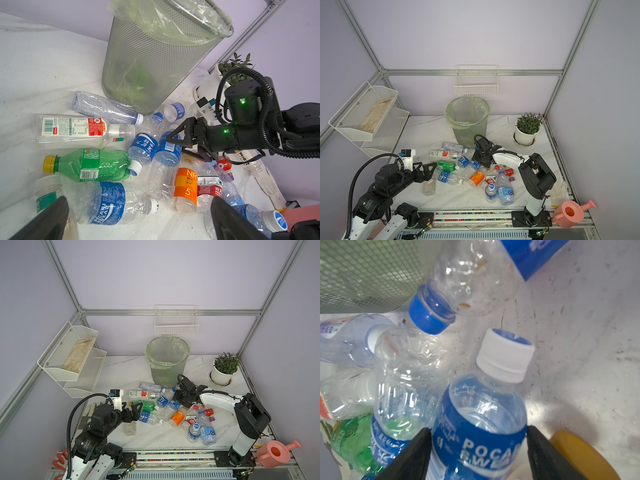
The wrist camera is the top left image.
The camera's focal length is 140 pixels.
At what distance from the camera does the green bottle at (91, 164) appear?
Answer:
26.3 cm
What's the real length of the green bottle at (91, 164), longest dimension?
Answer:
16.0 cm
how far away is the orange-label bottle at (186, 183) from the camera in this shot
Answer:
31.3 cm
